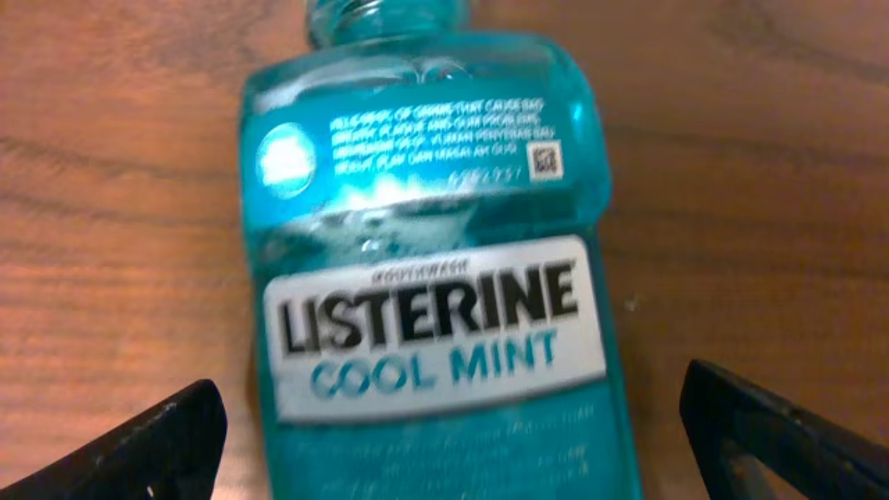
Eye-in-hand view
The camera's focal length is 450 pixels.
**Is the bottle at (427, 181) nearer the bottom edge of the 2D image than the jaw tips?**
no

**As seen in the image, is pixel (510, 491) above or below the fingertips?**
below

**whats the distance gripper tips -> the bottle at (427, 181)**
~5.1 centimetres

